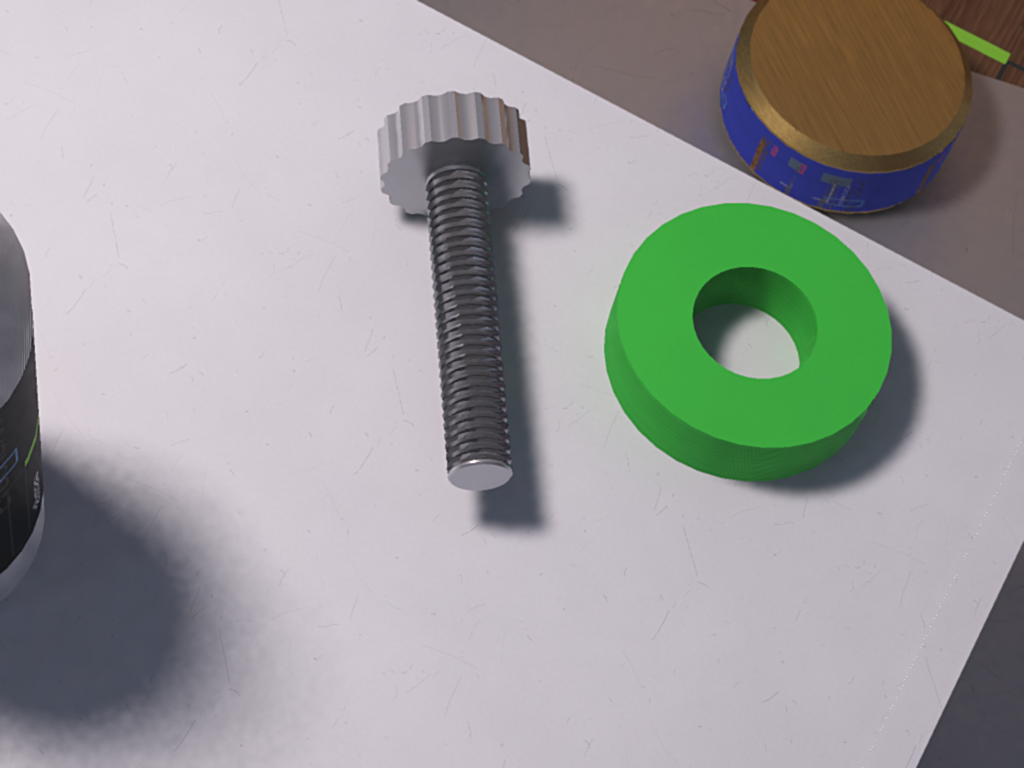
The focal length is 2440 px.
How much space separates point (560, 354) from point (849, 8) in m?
0.294

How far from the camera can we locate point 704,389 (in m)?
0.597

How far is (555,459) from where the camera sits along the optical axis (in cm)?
60.3

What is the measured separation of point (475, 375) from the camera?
1.908 feet

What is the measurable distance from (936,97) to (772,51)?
0.195 ft

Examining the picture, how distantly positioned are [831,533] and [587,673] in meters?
0.074

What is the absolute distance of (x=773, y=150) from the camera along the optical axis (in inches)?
33.19

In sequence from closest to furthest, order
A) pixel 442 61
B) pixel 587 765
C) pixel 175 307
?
pixel 587 765
pixel 175 307
pixel 442 61

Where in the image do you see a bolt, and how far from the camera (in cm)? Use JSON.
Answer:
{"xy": [457, 192], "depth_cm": 60.6}

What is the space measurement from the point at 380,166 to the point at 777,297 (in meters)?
0.107

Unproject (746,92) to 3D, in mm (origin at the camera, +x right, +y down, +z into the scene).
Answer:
(81, -101, 842)

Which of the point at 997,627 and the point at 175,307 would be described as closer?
the point at 175,307

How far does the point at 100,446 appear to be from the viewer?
0.588 m

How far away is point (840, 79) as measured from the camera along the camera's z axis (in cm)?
84.6

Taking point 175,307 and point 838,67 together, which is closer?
point 175,307

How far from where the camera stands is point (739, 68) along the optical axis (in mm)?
846

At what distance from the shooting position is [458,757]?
22.19 inches

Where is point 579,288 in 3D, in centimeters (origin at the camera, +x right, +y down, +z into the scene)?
(1.7, -2.5, 62.8)
